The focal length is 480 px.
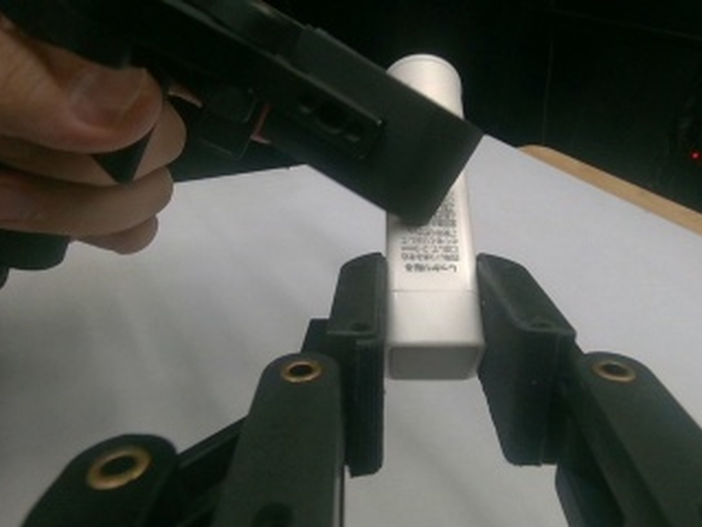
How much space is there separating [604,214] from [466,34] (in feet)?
2.980

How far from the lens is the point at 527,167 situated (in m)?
0.459

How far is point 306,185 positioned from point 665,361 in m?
0.277

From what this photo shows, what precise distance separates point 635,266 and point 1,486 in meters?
0.360

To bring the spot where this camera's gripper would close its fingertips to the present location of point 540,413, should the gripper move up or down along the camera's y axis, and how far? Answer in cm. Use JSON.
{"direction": "down", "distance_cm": 1.7}

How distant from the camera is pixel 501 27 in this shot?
1.163 m

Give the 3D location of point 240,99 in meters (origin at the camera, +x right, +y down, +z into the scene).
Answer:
(-0.022, -0.032, 0.096)

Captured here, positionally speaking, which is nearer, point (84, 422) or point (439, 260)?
point (439, 260)

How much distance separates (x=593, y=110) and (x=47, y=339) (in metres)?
1.417

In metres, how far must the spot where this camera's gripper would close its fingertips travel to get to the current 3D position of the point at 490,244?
0.237

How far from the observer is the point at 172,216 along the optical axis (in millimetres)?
334

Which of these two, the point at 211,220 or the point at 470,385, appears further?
the point at 211,220

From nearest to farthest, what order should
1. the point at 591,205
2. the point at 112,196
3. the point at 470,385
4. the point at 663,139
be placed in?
the point at 112,196
the point at 470,385
the point at 591,205
the point at 663,139

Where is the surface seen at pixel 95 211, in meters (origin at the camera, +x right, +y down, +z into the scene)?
(-0.073, -0.015, 0.140)

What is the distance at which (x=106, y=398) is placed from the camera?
204mm

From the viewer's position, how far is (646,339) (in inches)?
10.15

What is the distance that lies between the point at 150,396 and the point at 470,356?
0.167m

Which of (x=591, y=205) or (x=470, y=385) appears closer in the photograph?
(x=470, y=385)

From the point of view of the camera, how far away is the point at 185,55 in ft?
0.288

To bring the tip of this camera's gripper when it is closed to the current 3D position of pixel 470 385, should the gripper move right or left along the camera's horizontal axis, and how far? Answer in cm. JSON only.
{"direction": "right", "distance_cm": 4.1}

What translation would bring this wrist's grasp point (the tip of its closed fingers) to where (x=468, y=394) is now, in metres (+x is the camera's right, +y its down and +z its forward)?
(0.039, 0.054, 0.106)

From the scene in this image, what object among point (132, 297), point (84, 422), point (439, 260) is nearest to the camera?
point (439, 260)

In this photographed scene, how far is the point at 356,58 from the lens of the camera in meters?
0.092

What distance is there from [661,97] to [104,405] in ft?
4.833

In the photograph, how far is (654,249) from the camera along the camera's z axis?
0.344 meters

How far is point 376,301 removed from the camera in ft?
0.250

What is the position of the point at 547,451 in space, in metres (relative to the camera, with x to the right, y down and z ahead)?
(0.032, 0.030, 0.074)
